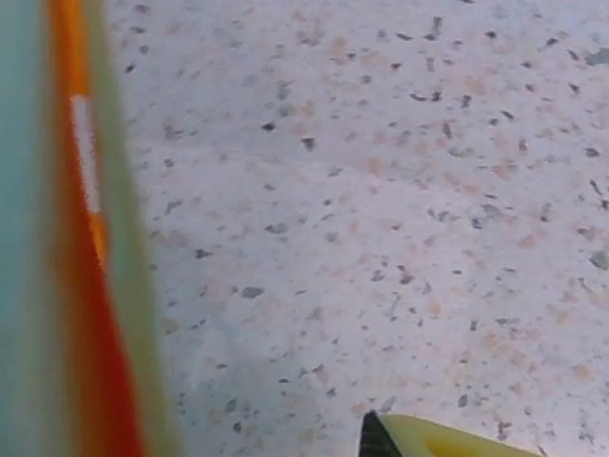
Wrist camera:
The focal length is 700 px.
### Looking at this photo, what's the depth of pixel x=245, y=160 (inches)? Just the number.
5.3

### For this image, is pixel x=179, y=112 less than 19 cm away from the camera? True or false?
true

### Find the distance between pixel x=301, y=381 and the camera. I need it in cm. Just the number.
13.3

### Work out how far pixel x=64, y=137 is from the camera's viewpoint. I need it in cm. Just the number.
12.2

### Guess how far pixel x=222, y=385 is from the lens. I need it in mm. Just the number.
129

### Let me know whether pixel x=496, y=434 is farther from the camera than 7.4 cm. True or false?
true

